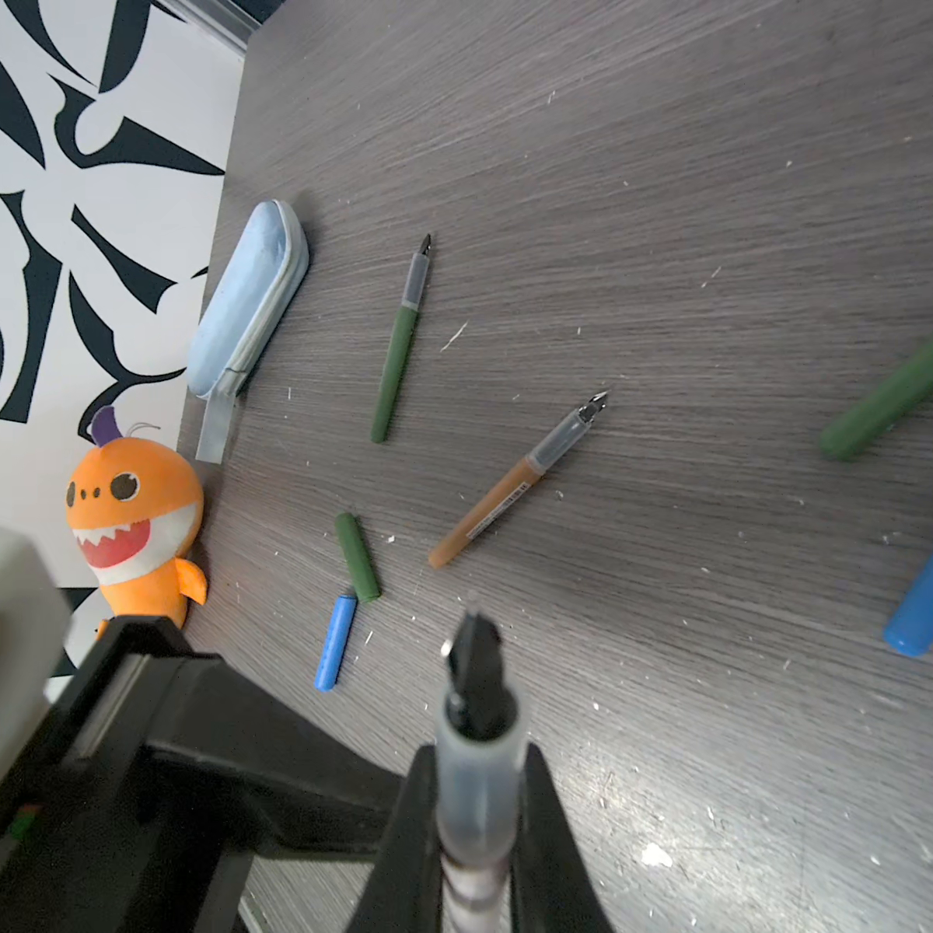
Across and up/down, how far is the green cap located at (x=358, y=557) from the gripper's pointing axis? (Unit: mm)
left: 79mm, down: 100mm

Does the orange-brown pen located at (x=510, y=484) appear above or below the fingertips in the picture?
above

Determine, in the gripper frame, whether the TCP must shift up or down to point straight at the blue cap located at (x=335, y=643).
down

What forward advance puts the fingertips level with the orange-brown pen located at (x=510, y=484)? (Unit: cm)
15.6cm

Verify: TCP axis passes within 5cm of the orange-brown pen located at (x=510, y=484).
yes

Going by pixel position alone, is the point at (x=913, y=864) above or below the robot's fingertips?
below

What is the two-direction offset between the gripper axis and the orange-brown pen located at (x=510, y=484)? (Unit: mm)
right: 11mm, down: 28mm

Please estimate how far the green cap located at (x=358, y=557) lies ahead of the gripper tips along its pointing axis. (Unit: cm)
20.3cm

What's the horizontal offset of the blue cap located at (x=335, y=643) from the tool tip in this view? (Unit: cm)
left: 9.4cm

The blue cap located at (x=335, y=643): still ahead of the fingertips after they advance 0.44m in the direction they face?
no

